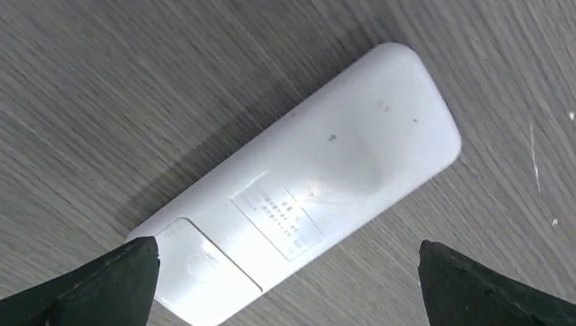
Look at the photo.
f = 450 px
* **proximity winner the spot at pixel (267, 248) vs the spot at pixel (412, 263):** The spot at pixel (267, 248)
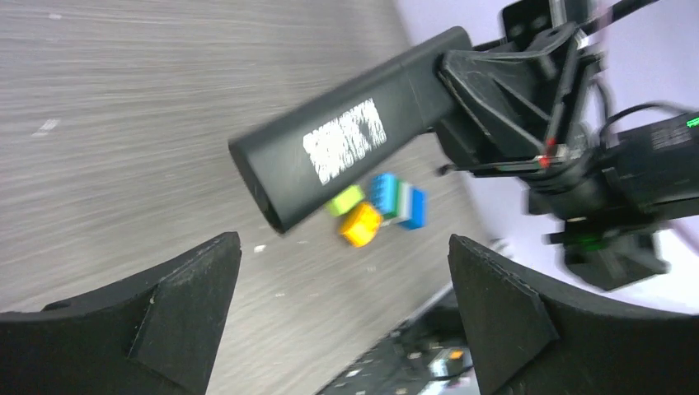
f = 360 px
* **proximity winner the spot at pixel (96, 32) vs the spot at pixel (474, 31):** The spot at pixel (96, 32)
